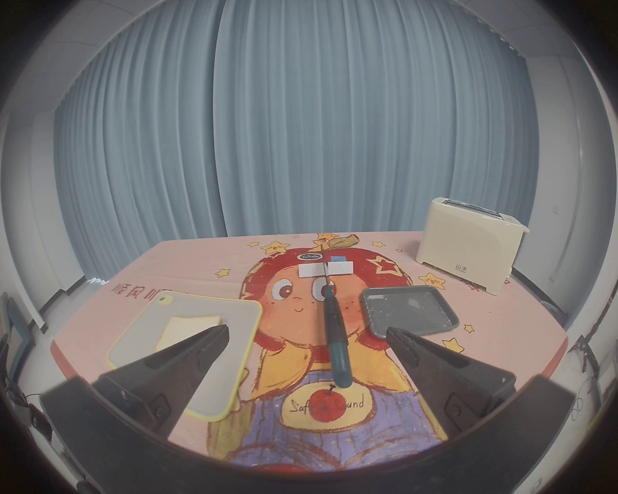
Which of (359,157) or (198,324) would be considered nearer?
(198,324)

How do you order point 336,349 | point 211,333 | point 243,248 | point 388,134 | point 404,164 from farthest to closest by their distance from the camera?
point 404,164, point 388,134, point 243,248, point 336,349, point 211,333

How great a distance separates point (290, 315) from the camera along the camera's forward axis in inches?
10.26

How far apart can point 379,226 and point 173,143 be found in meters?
1.497

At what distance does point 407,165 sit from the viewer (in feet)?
3.041

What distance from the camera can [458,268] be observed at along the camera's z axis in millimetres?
297

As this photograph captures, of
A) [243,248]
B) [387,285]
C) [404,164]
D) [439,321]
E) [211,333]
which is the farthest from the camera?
[404,164]

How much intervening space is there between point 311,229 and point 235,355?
0.958 meters

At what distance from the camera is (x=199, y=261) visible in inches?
16.67

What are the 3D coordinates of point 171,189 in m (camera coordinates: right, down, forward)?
(-0.977, -0.412, 0.947)

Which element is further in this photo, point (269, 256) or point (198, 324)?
point (269, 256)

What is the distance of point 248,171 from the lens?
0.927 metres

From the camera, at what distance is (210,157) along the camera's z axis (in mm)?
861

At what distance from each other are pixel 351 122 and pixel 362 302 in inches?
38.27

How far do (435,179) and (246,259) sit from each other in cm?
128.0

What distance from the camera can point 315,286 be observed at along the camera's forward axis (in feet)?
1.064

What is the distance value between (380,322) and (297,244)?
1.088 ft

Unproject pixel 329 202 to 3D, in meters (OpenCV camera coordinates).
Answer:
(0.133, -0.279, 1.022)

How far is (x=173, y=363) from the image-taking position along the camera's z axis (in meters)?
0.045

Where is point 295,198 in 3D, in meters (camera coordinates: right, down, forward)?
(-0.077, -0.299, 1.016)

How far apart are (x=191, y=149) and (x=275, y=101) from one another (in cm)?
59.2

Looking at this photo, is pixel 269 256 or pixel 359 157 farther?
pixel 359 157

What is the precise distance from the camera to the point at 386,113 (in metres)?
0.761
